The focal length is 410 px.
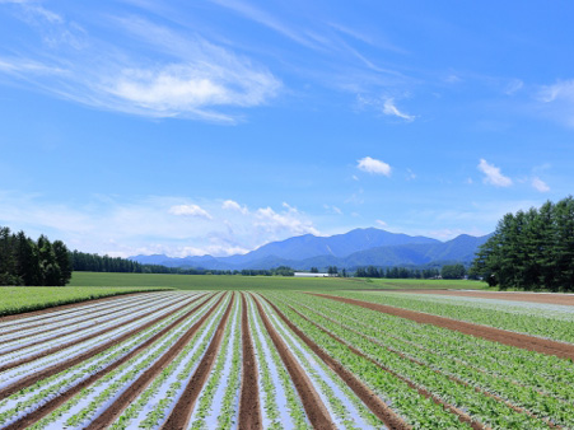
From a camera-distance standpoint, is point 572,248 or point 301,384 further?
point 572,248

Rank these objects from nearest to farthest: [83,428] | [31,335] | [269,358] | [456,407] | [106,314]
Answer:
[83,428] < [456,407] < [269,358] < [31,335] < [106,314]

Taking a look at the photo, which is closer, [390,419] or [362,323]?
[390,419]

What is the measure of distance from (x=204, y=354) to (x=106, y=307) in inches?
967

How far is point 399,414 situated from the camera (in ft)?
34.5

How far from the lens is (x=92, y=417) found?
9542mm

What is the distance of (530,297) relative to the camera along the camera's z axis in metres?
63.2

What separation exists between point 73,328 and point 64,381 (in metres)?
12.7

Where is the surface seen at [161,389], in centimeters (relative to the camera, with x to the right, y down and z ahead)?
(-374, 517, 1186)

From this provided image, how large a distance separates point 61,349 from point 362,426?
14074 mm

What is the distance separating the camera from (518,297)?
64.2m

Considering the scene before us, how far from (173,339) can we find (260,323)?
8448mm

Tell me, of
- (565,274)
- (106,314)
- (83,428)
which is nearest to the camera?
(83,428)

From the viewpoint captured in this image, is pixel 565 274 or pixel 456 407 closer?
pixel 456 407

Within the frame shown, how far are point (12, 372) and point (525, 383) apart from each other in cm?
1678

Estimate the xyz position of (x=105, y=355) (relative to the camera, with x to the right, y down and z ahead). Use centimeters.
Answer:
(-748, 578, 1636)

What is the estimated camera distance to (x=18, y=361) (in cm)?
1478

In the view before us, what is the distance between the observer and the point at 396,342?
20.4 metres

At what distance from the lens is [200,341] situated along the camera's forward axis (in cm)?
2037

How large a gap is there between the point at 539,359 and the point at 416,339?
5745 millimetres

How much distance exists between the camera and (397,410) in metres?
10.7

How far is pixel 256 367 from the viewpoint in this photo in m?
15.2

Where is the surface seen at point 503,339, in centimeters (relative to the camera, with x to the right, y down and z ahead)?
(1164, 672, 2264)
